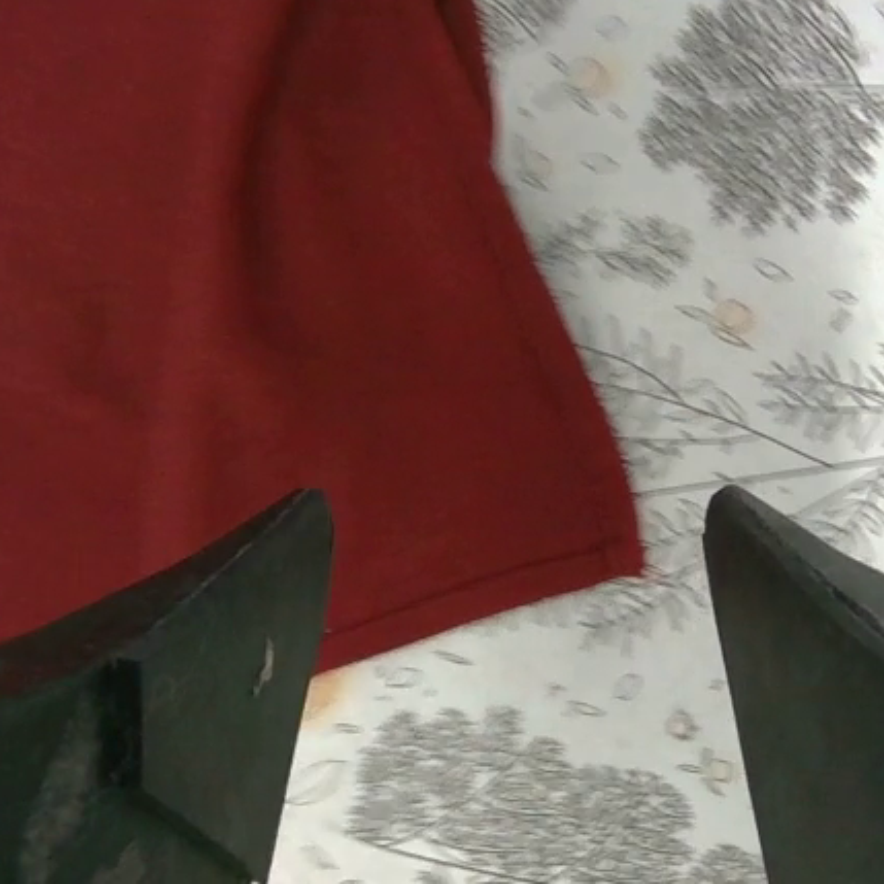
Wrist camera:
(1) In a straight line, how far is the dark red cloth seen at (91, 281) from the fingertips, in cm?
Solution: 15.6 centimetres.
